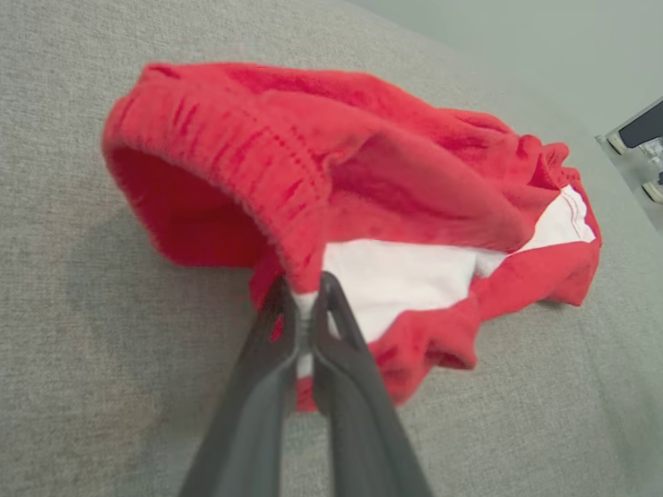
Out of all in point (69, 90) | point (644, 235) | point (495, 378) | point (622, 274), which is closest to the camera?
point (69, 90)

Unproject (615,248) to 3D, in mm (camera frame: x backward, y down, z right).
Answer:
(-422, 0, 258)

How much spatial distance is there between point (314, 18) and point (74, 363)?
0.29 m

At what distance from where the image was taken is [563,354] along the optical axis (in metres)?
0.28

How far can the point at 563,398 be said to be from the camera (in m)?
0.26

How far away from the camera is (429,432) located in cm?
18.9

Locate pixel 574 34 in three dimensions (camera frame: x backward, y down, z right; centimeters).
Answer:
(-89.7, -41.6, 47.0)

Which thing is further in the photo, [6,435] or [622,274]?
[622,274]

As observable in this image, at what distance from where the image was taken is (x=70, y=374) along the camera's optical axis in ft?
0.39

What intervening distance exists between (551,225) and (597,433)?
0.416 ft

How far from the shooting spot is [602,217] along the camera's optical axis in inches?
17.56

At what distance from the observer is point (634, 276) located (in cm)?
41.8

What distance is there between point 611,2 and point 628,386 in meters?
0.83

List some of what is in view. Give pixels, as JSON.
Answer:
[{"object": "garment", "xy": [357, 158]}]

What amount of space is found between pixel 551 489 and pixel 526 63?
0.91 meters

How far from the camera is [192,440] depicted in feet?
0.43

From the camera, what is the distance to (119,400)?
0.407 ft

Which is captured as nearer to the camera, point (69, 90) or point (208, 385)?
point (208, 385)
